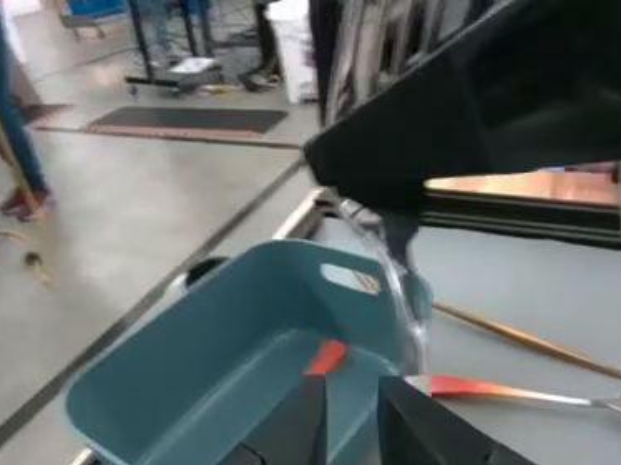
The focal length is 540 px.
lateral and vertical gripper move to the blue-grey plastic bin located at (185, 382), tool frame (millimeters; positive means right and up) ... (-90, -116)
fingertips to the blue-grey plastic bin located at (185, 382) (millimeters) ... 265
